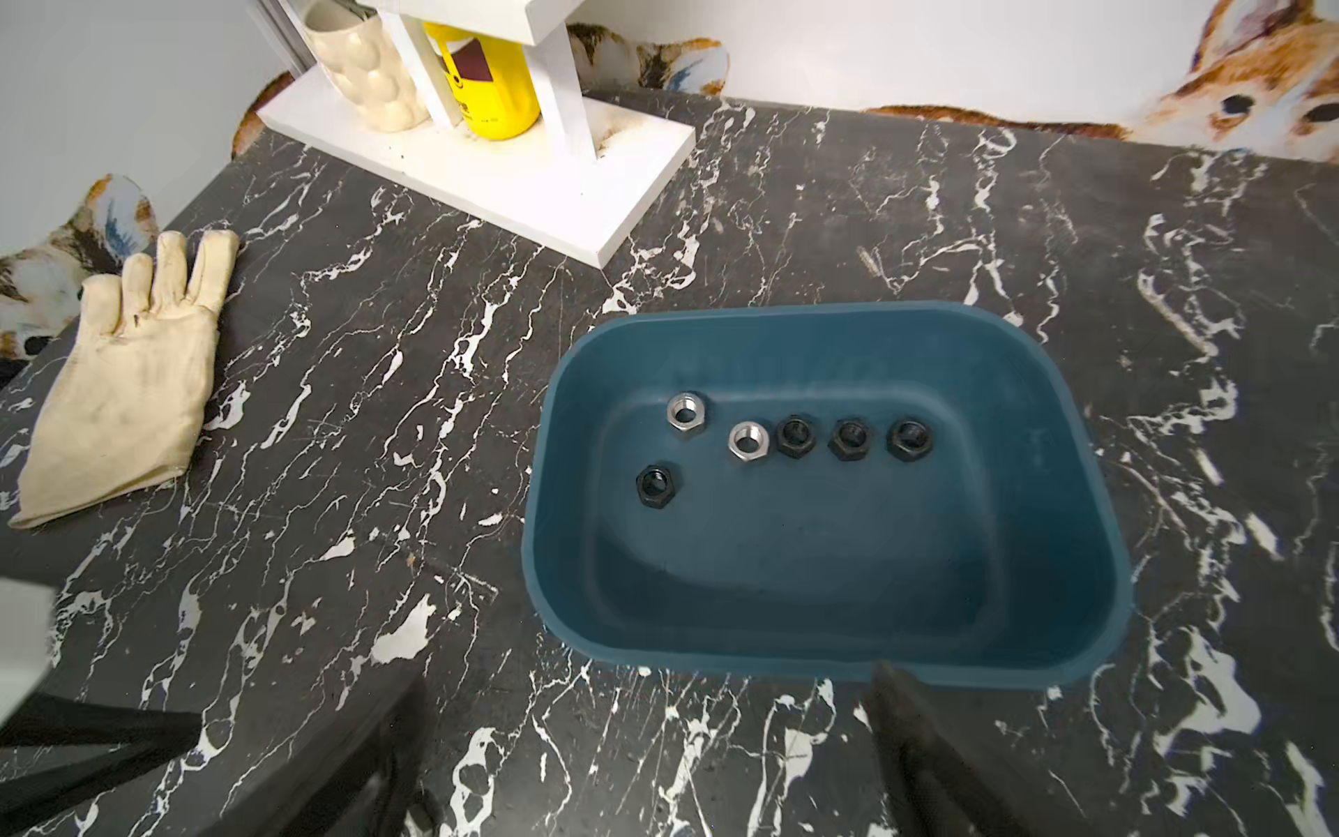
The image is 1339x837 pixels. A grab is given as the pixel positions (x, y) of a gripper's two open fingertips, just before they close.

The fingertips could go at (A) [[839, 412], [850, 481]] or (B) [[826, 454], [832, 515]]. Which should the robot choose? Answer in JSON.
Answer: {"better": "A", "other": "finger_hits_object"}

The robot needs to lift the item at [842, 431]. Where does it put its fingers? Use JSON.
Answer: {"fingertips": [[847, 417], [853, 474]]}

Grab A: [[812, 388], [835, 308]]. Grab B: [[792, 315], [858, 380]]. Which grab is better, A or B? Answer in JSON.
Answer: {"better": "A", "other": "off_balance"}

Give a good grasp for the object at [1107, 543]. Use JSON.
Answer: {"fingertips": [[831, 730], [835, 617]]}

